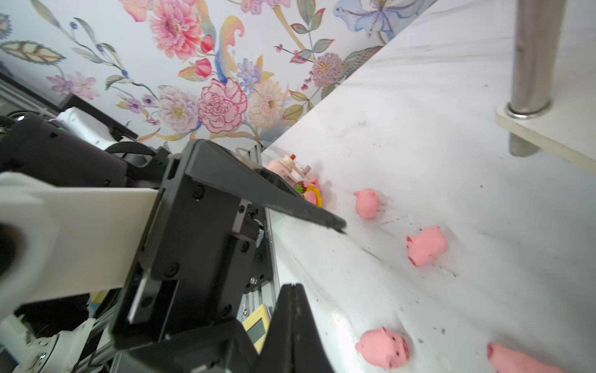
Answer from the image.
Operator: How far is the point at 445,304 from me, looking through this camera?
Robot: 8.6 in
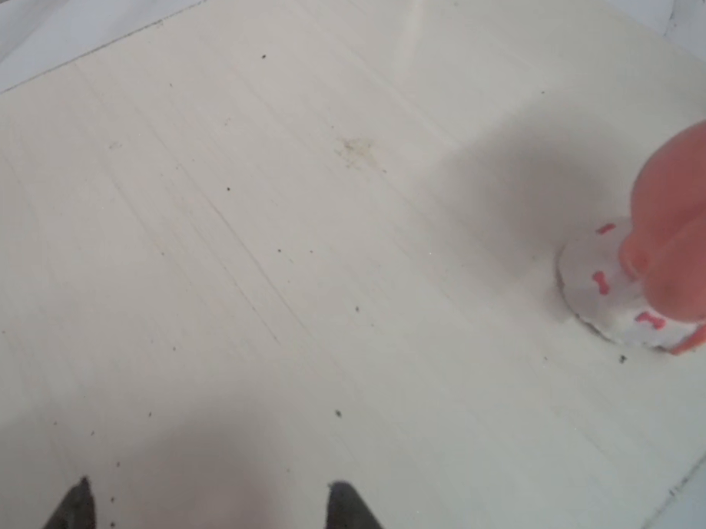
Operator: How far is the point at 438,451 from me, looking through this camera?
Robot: 5.3 in
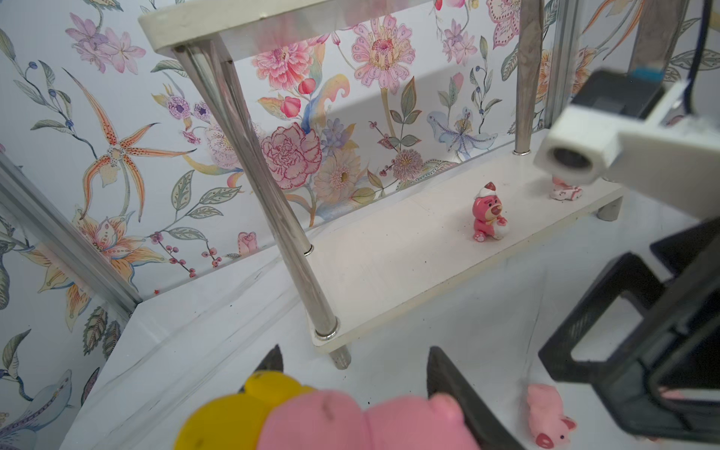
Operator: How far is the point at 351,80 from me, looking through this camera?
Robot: 22.2 in
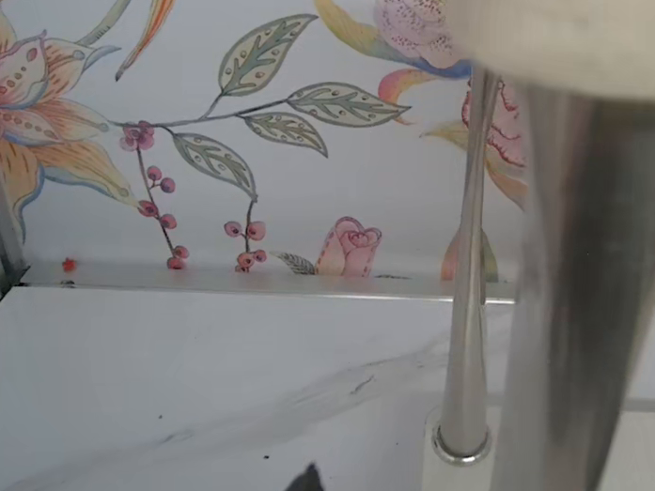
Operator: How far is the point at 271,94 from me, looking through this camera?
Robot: 19.7 in
